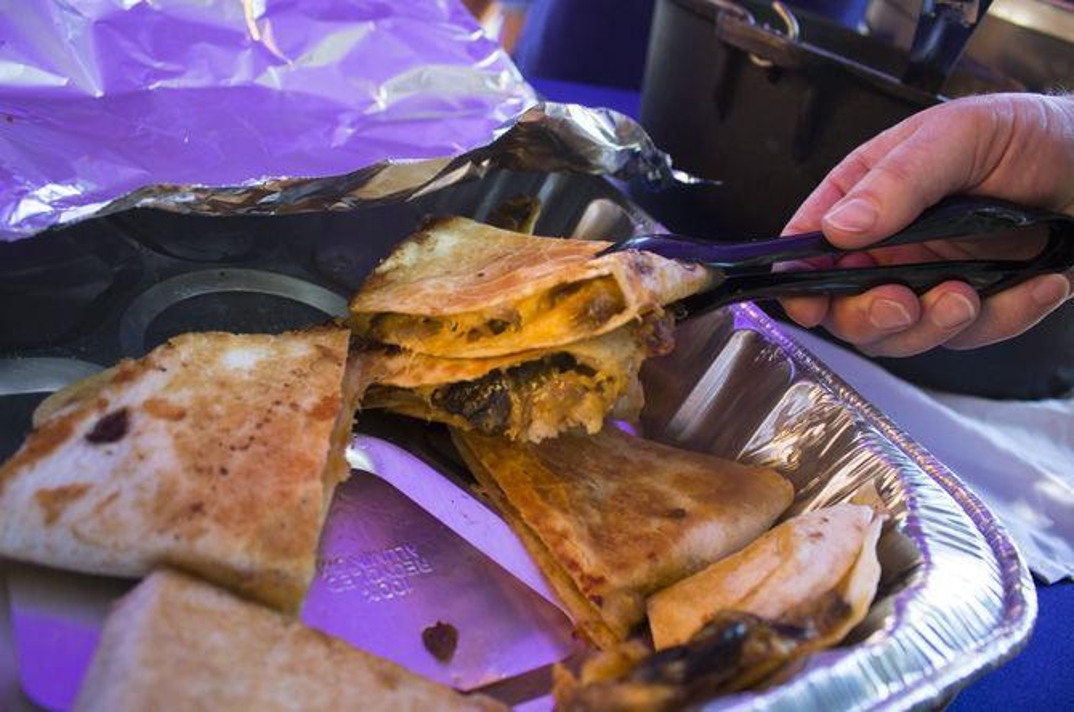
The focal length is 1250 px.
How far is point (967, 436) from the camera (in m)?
0.526
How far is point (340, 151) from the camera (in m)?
0.499
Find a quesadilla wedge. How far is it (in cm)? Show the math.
Pixel: (508, 292)
Opposite edges: (351, 302), (710, 276)
Span in the image = √((710 - 351)² + (302 - 276)²) = 360 px
Actual span ≈ 11.5 cm
Distance from the camera = focal length · actual span / span in the image = 1250 · 11.5 / 360 = 39.9 cm
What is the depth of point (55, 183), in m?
0.428
